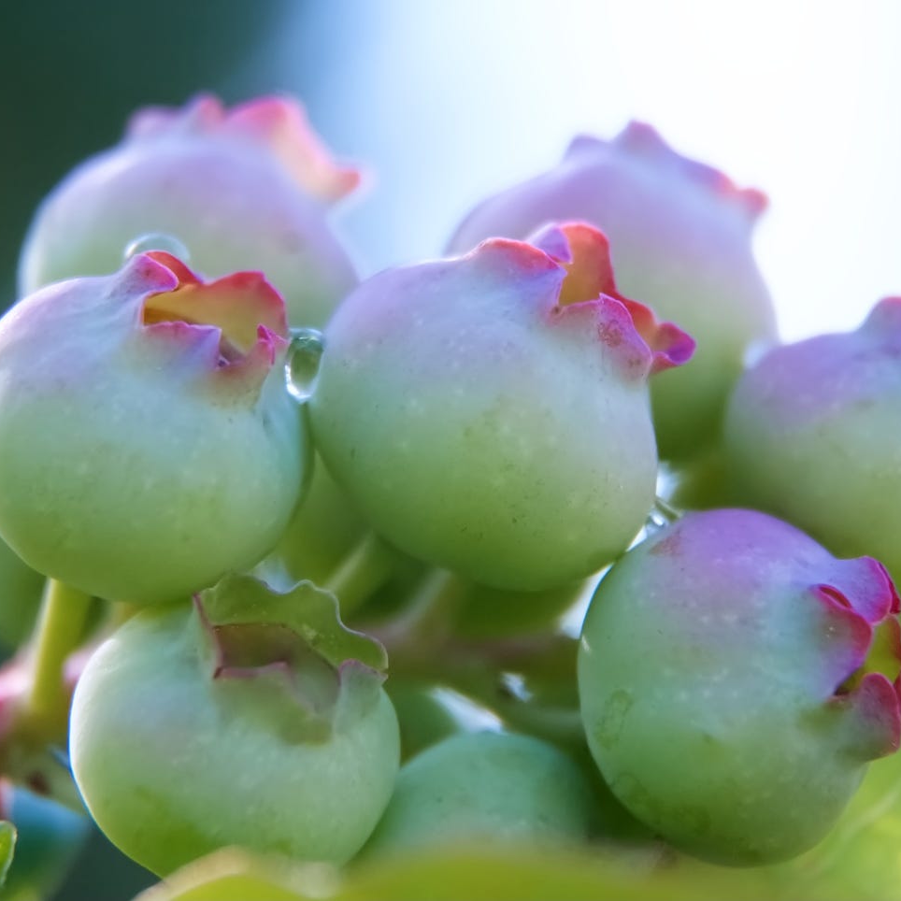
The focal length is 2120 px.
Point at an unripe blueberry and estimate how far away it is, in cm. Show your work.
Pixel: (497, 408)
Endpoints: (322, 363), (655, 452)
Size in pixels = sqrt((655 - 322)^2 + (452 - 363)^2) = 345 px
Real size: about 1.1 cm
Distance from the camera = focal length * real size / size in pixels = 2120 * 1.1 / 345 = 6.8 cm
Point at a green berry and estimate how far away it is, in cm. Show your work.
Pixel: (742, 682)
Endpoints: (725, 862), (758, 513)
Size in pixels = sqrt((758 - 725)^2 + (862 - 513)^2) = 351 px
Real size: about 1.1 cm
Distance from the camera = focal length * real size / size in pixels = 2120 * 1.1 / 351 = 6.6 cm
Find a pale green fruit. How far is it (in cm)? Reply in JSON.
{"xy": [235, 728], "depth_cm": 6.2}
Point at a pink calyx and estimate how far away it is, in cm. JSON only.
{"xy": [259, 132], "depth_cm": 8.4}
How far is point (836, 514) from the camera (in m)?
0.070
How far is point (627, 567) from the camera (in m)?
0.067
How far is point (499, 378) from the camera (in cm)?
6.4
